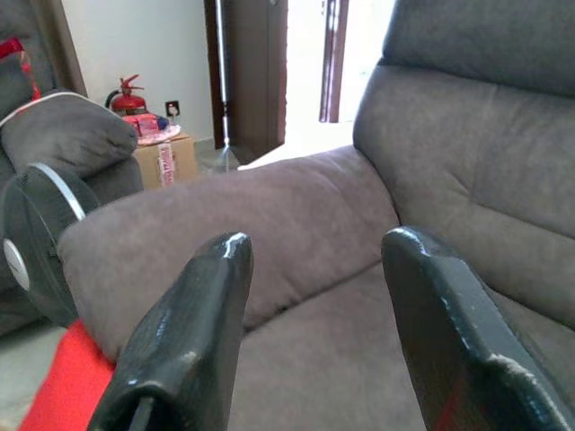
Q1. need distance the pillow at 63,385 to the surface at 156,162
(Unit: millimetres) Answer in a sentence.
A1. distance from the pillow at 63,385 to the surface at 156,162 is roughly 877 millimetres

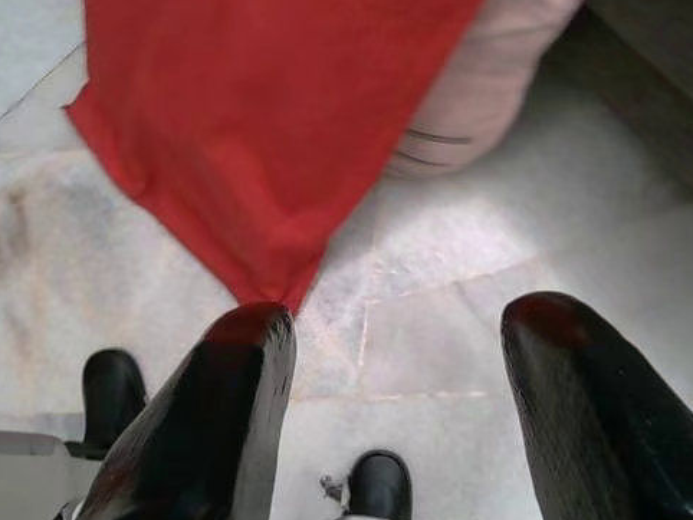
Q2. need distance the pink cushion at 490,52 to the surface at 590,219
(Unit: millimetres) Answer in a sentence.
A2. distance from the pink cushion at 490,52 to the surface at 590,219 is roughly 288 millimetres

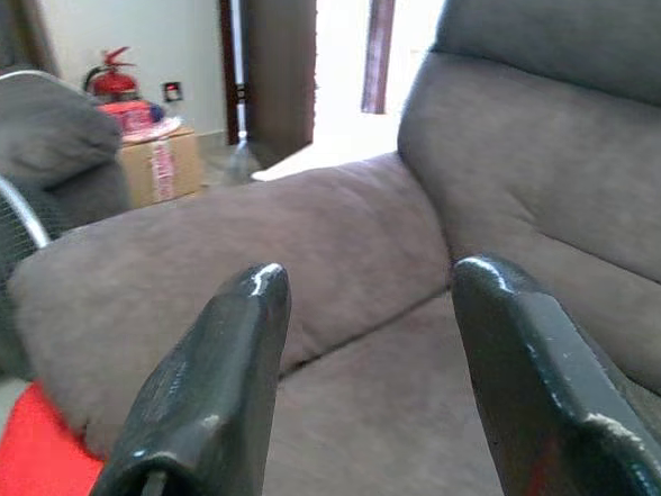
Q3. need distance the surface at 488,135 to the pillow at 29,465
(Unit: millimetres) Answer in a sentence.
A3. distance from the surface at 488,135 to the pillow at 29,465 is roughly 664 millimetres

